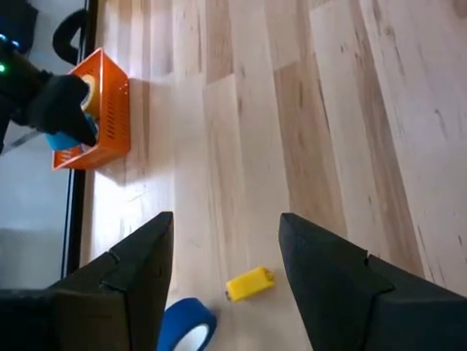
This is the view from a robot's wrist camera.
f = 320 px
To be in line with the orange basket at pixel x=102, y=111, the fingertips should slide 14 centimetres left.
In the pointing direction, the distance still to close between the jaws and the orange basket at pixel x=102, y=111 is 31 centimetres.
